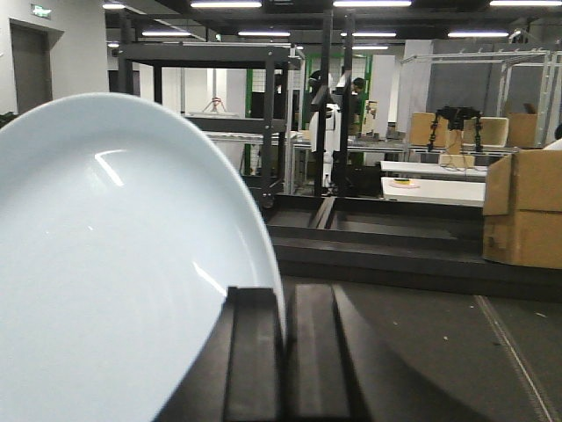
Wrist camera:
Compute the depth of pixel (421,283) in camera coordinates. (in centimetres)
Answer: 102.0 cm.
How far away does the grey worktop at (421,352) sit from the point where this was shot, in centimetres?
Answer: It's about 76.9 cm away.
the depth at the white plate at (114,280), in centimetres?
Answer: About 16.3 cm from the camera.
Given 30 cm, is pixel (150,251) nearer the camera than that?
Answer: Yes
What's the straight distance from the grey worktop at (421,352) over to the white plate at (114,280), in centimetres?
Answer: Straight line: 72.2 cm.
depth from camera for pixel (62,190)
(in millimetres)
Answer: Maybe 178 mm.
